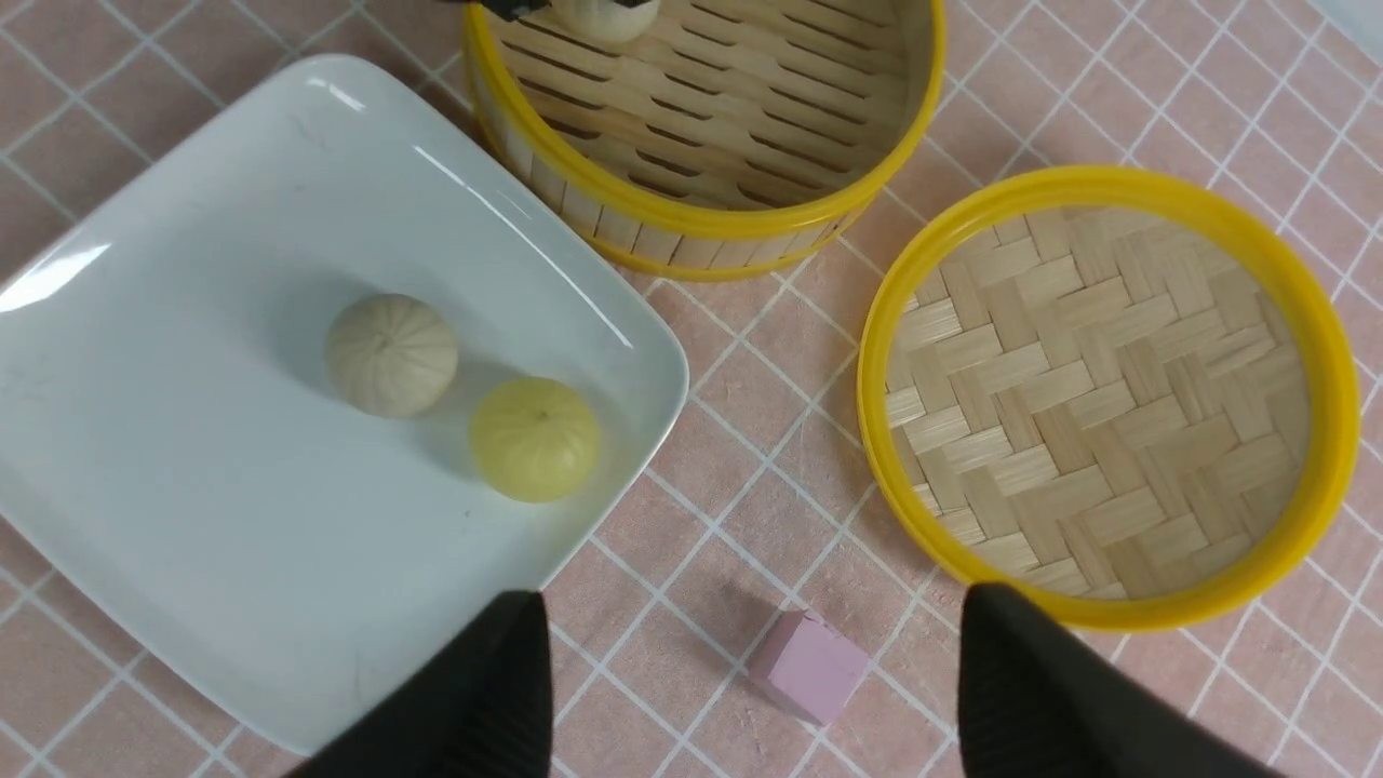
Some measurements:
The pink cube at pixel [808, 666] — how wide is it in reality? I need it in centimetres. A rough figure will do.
4 cm
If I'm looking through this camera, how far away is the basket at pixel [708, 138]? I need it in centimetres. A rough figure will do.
47 cm
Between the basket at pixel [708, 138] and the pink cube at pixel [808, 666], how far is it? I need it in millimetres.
249 mm
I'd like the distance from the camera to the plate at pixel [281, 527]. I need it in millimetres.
411 mm
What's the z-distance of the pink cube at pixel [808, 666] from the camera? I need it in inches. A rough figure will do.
16 in
